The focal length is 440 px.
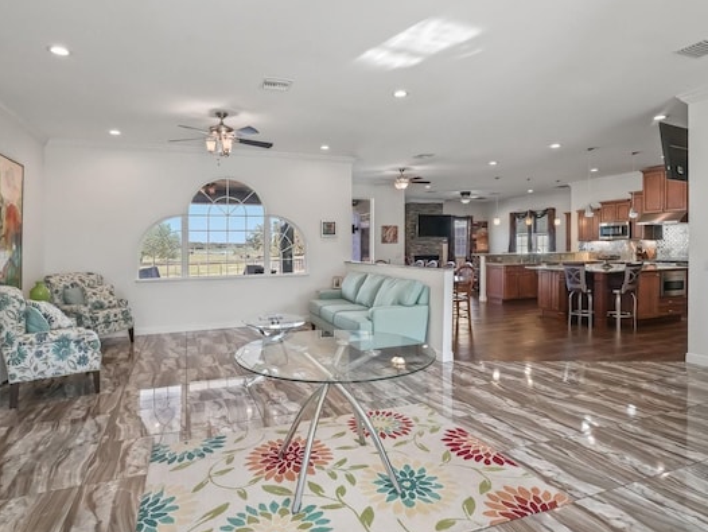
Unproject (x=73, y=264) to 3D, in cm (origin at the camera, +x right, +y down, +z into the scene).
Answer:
(-405, -3, 618)

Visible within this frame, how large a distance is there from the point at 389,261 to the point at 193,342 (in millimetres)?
5691

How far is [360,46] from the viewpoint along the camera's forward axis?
3.32m

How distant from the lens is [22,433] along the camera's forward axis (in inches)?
125

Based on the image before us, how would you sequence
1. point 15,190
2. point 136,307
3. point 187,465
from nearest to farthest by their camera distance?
point 187,465 < point 15,190 < point 136,307

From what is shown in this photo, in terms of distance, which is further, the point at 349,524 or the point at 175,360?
the point at 175,360

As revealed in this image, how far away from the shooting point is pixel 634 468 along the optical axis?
2.72m

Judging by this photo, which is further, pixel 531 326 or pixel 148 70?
pixel 531 326

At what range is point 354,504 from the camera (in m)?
2.33

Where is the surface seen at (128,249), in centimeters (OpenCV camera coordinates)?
(-337, -25, 642)

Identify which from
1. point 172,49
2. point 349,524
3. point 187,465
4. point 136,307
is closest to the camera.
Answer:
point 349,524

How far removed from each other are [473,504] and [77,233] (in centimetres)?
623

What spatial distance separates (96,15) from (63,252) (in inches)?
173

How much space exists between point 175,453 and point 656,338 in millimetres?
6399

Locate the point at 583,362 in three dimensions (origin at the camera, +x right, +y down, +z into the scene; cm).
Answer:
(258, 108, 506)

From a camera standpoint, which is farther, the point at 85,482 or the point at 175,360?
the point at 175,360

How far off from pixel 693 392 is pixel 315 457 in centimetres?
348

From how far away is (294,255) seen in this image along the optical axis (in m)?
7.45

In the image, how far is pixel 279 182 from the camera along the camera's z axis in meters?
7.20

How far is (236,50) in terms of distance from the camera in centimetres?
336

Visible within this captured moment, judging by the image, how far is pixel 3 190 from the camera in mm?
4512

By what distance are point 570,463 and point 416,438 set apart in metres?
0.95

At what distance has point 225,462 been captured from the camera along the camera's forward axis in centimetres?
276
